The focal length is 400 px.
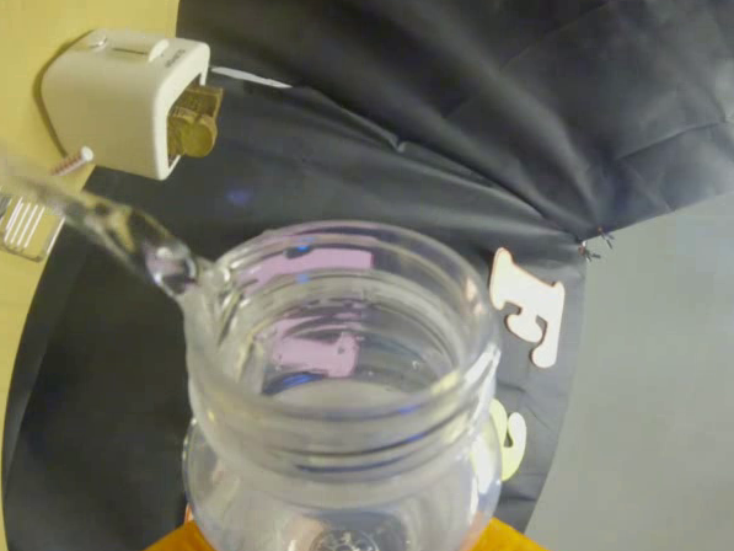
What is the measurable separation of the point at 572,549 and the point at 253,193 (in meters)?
1.761

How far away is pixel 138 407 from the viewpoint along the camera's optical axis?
0.588 metres

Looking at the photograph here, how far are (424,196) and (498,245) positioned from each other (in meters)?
0.284

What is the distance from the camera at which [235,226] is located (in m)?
0.811

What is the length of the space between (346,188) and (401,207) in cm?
15.6

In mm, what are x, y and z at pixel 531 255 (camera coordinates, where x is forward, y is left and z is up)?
(1235, -530, 90)

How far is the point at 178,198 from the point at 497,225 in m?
0.875

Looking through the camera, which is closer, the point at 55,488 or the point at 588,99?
the point at 55,488

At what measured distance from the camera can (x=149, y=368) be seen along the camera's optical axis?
626 millimetres

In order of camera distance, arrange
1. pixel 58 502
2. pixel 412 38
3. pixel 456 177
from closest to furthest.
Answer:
pixel 58 502
pixel 412 38
pixel 456 177

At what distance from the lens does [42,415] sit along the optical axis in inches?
19.63

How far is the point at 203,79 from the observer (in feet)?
1.361

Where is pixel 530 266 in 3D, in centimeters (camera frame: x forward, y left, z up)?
(120.3, -51.2, 4.8)

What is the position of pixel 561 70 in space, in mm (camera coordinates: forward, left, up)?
(741, -443, 566)

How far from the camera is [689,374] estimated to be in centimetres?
115.6

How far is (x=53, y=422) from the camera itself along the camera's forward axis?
50.3cm

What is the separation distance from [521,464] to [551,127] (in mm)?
1052

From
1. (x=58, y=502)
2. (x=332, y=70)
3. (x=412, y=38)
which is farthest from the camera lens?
(x=332, y=70)

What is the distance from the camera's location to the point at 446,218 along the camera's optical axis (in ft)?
3.573

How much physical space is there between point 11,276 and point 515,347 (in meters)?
1.131

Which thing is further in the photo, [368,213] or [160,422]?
[368,213]

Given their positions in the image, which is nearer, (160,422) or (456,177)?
(160,422)

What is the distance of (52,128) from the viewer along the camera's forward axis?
0.354 metres
